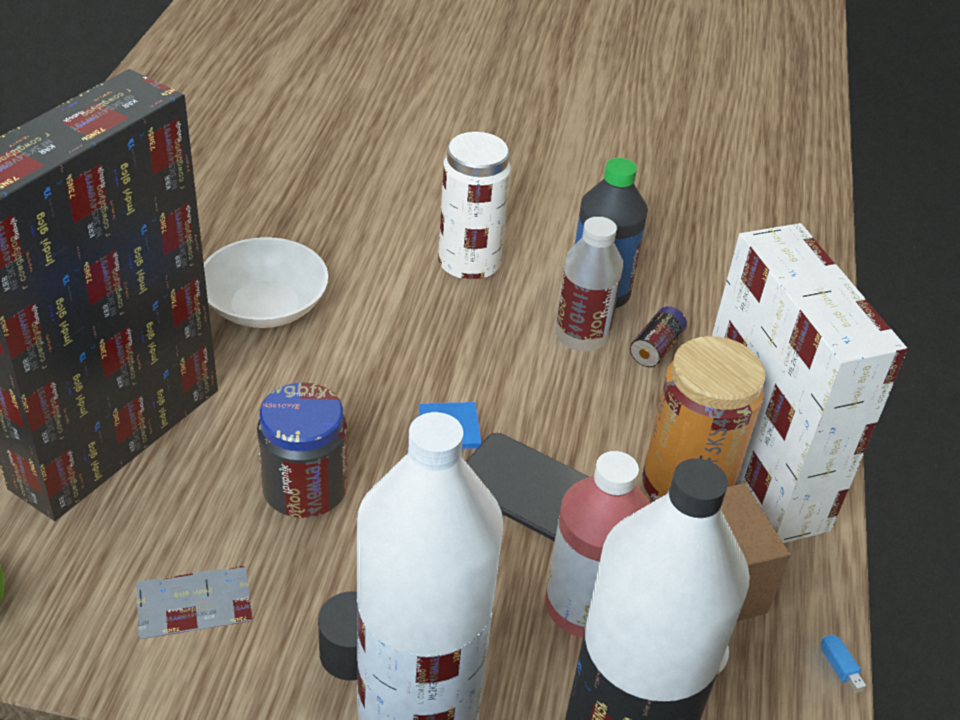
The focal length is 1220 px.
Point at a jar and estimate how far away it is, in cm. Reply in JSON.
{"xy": [473, 205], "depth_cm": 119.4}
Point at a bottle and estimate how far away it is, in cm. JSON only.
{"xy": [590, 287], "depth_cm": 114.3}
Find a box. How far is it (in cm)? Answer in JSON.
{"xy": [806, 375], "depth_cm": 93.7}
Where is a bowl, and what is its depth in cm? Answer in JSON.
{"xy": [264, 281], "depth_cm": 123.7}
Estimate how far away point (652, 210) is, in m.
1.38
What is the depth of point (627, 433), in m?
1.12
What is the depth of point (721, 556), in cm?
68.7
